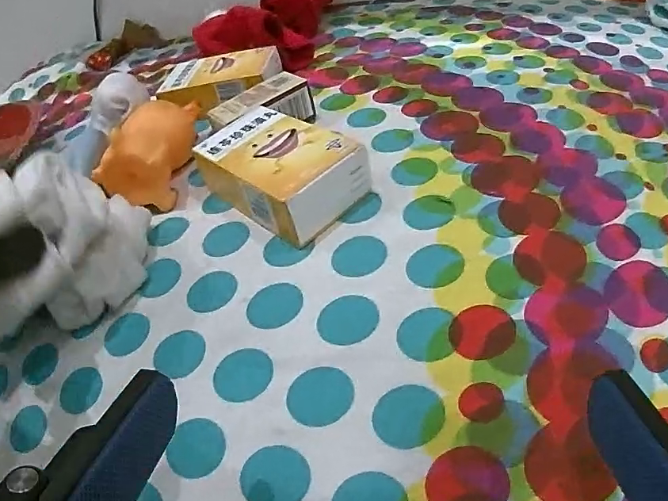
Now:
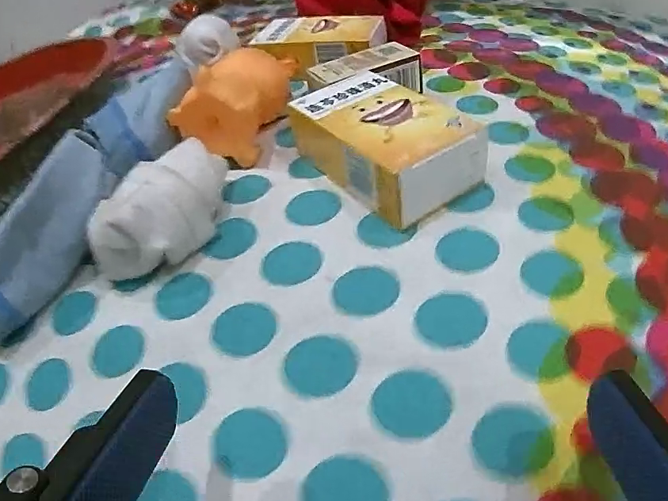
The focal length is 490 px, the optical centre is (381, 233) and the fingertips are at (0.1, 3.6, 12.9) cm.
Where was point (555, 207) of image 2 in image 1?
[437, 204]
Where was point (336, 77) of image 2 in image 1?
[232, 116]
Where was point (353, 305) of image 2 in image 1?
[265, 320]
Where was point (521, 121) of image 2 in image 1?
[406, 127]
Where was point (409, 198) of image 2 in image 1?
[300, 220]
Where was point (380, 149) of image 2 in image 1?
[270, 180]
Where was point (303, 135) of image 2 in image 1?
[209, 175]
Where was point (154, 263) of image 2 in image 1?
[98, 311]
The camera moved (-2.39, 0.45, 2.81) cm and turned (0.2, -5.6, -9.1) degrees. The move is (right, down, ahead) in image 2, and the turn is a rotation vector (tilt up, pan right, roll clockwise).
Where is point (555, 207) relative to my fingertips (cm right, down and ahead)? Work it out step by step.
Match in image 1: (437, 204)
Lens distortion: too large to triangulate
Estimated depth ≈ 20.4 cm
Right of the camera ≈ 7.6 cm
Down from the camera ≈ -1.2 cm
From the fingertips = (right, down, depth) − fingertips = (7.6, -1.2, 20.4) − (0.1, 3.6, 12.9) = (7.5, -4.8, 7.5) cm
Would closing now pinch that exact spot? no
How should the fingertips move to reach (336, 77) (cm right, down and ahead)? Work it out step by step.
Match in image 1: (232, 116)
Lens distortion: too large to triangulate
Estimated depth ≈ 25.2 cm
Right of the camera ≈ -2.4 cm
Down from the camera ≈ -8.4 cm
From the fingertips = (right, down, depth) − fingertips = (-2.4, -8.4, 25.2) − (0.1, 3.6, 12.9) = (-2.5, -12.0, 12.3) cm
Would closing now pinch that exact spot? no
